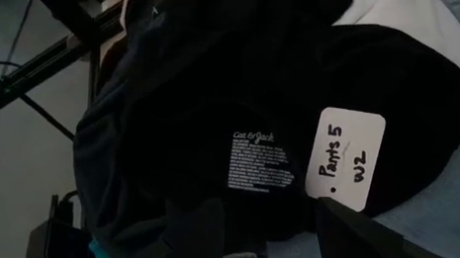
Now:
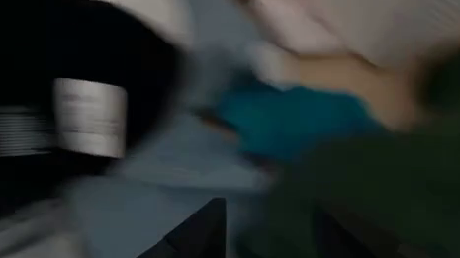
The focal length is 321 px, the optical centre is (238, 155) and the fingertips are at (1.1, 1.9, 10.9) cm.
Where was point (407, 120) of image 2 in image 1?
out of view
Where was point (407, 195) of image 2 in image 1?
out of view
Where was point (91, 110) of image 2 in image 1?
[336, 144]
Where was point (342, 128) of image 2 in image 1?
out of view
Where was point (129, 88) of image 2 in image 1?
[387, 116]
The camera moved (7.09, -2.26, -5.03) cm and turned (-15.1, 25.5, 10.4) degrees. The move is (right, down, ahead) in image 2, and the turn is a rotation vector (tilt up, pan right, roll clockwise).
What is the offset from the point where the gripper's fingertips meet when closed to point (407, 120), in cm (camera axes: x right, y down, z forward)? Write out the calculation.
Same point in image 1: out of view, so can't triangulate
Depth by eye ≈ 28.1 cm
Right of the camera = (x - centre x) × depth / focal length = (407 - 238) × 28.1 / 321 = 14.8 cm
Down from the camera = (y - centre y) × depth / focal length = (120 - 155) × 28.1 / 321 = -3.1 cm
Offset = (right, down, depth) - fingertips = (14.8, -3.1, 28.1) - (1.1, 1.9, 10.9) = (13.7, -5.0, 17.2) cm
Between the fingers? no
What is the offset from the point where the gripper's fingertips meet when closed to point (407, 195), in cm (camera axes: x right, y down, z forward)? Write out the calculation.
Same point in image 1: out of view, so can't triangulate
Depth by eye ≈ 17.0 cm
Right of the camera = (x - centre x) × depth / focal length = (407 - 238) × 17.0 / 321 = 9.0 cm
Down from the camera = (y - centre y) × depth / focal length = (195 - 155) × 17.0 / 321 = 2.1 cm
Offset = (right, down, depth) - fingertips = (9.0, 2.1, 17.0) - (1.1, 1.9, 10.9) = (7.9, 0.2, 6.1) cm
Between the fingers? no
